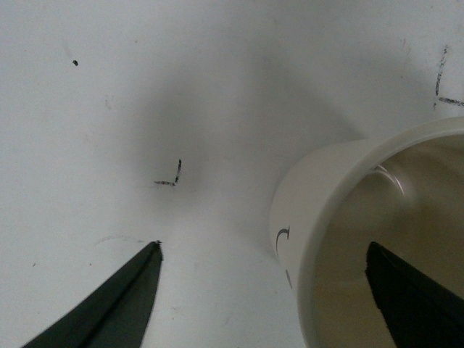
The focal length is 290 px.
Q1. Tool frame: the mug at pixel (319,218)'s up/down offset from the tool axis? Report lengths in millimeters. No need to be exact. Leave out the unit. Count up as positive.
A1. 17

Q2. How far to the side of the end effector does the mug at pixel (319,218) lie? Report lengths in millimeters. No need to be exact. Leave out the unit. Use signs: + is left.
A2. -16

